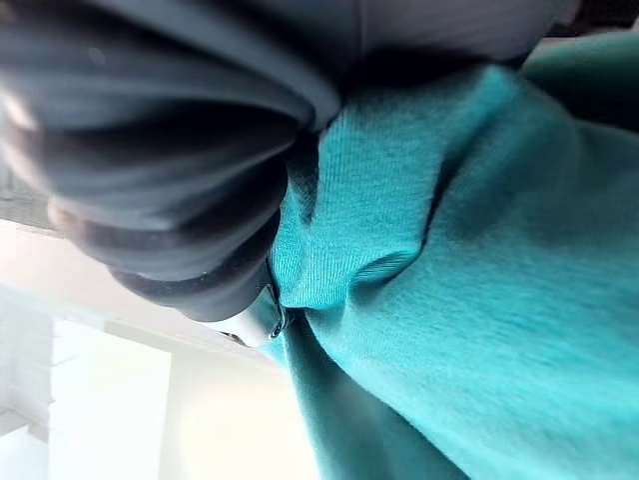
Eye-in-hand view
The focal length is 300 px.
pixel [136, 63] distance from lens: 1.8 inches
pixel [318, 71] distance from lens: 2.3 inches
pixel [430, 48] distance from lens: 2.4 inches
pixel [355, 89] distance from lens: 2.5 inches
